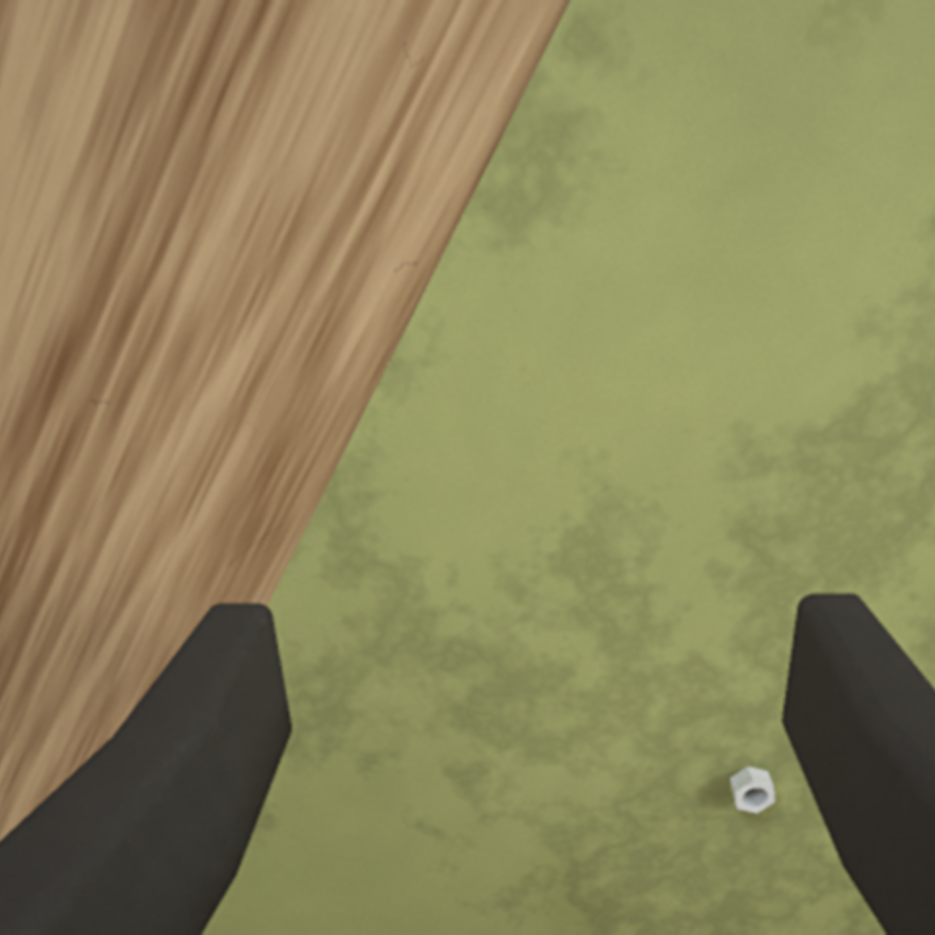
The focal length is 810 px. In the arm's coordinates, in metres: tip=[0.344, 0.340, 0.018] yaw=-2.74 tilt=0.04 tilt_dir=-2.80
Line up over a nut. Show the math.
Nut: at (756, 795)
Going straight down, the gripper lands at: (520, 470)
Offset right in the picture ~ 0.058 m
Offset up in the picture ~ -0.093 m
Picture right, in the arm's axes = (cos(yaw), sin(yaw)) = (cos(-2.74), sin(-2.74)) = (-0.920, -0.391)
Picture up, in the arm's axes = (-sin(yaw), cos(yaw)) = (0.391, -0.920)
Move = offset right * picture right + offset up * picture up = 0.058 * (-0.920, -0.391) + (-0.093) * (0.391, -0.920) = (-0.090, 0.063) m
New position = tip + move = (0.344, 0.340) + (-0.090, 0.063) = (0.254, 0.403) m
Distance to move = sqrt((-0.090)**2 + 0.063**2) = 0.110 m
Lined up to begin with (within 0.02 m)? 0.110 >= 0.02, so no
